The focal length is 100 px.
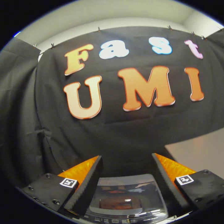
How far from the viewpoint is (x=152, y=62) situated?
22.44 inches

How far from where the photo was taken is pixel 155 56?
1.854ft

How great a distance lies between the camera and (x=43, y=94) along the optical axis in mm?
715

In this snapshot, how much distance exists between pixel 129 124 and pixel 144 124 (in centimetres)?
9.4

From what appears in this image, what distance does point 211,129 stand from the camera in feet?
1.739

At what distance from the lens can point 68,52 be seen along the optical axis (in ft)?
2.277

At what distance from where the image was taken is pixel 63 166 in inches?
26.33

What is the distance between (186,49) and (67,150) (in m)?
1.455

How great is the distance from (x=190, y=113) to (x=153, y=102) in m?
0.313

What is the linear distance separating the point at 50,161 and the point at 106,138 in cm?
55.2

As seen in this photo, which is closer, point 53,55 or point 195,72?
point 195,72

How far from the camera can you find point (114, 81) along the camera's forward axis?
2.019 ft

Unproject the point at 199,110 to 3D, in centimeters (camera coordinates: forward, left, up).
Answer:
(54.3, -66.1, 1.6)

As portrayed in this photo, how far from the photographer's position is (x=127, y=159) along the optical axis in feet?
2.187

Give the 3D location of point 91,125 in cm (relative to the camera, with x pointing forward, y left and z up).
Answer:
(67.7, 14.2, -10.8)

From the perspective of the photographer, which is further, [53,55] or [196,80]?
[53,55]

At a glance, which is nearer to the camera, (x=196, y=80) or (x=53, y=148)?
(x=196, y=80)

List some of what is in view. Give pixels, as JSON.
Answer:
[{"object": "washing machine", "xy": [126, 199]}, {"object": "grey table", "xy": [217, 152]}]
